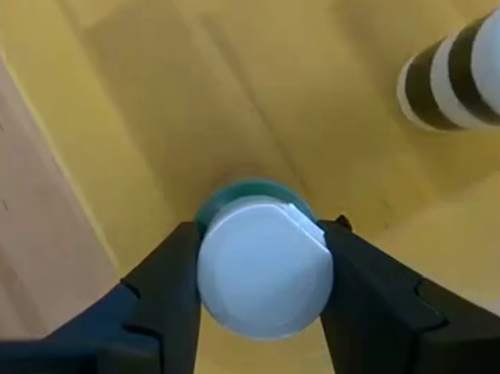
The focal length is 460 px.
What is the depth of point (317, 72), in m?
0.187
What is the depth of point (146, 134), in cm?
19.1
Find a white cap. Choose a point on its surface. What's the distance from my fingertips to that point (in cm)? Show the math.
Where the fingertips would meet: pixel (263, 238), depth ~ 10.9 cm
White cap: pixel (263, 266), depth ~ 8.8 cm
Forward = object depth - fingertip depth = 8.8 - 10.9 = -2.1 cm
Right of the fingertips ~ -0.2 cm
Down from the fingertips ~ 0.2 cm
Distance = sqrt(forward**2 + right**2 + down**2) = sqrt((-2.1)**2 + (-0.2)**2 + 0.2**2) = 2.1 cm
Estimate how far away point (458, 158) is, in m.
0.185
